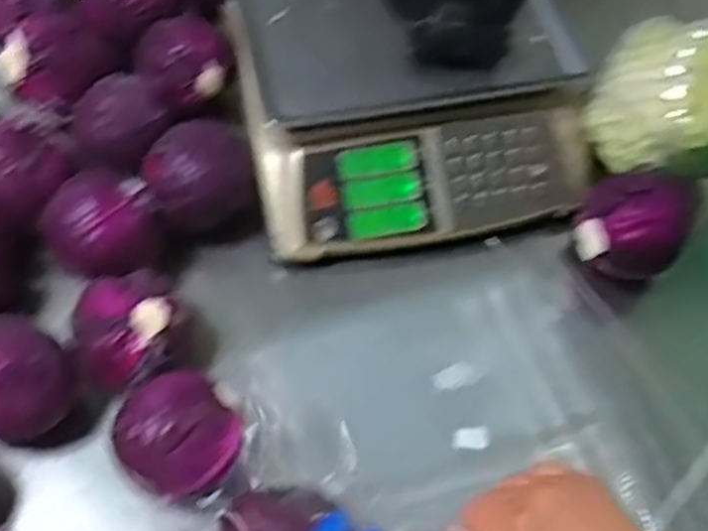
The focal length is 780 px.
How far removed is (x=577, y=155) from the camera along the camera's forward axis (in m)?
0.715

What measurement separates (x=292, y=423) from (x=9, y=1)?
48.9 cm

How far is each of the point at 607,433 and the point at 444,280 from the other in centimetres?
18.9

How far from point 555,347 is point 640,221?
4.97 inches

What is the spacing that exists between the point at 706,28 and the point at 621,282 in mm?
217

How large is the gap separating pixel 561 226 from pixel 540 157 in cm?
6.7

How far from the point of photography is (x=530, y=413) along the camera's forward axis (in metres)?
0.655

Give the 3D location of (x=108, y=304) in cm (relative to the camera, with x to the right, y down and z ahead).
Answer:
(-18.8, 3.0, 59.2)

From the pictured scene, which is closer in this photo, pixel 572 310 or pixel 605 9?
pixel 572 310

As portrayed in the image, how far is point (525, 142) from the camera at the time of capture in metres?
0.714

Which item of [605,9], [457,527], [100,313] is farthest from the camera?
[605,9]

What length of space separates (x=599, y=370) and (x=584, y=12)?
0.579 metres

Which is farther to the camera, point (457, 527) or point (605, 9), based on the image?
point (605, 9)

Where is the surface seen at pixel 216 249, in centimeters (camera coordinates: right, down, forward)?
(-12.9, -1.5, 72.5)

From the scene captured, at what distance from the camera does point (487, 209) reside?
71.6 centimetres

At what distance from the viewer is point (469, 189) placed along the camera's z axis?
0.712 m

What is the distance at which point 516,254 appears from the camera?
0.719 m

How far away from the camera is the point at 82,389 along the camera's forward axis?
25.37 inches

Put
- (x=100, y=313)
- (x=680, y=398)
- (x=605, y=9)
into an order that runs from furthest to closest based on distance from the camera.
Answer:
(x=605, y=9) → (x=680, y=398) → (x=100, y=313)

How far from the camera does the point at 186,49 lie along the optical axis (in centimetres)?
72.5

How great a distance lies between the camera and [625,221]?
0.656m

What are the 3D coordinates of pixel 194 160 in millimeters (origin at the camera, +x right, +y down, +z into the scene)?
(-137, -91, 669)

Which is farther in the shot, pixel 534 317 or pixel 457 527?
pixel 534 317
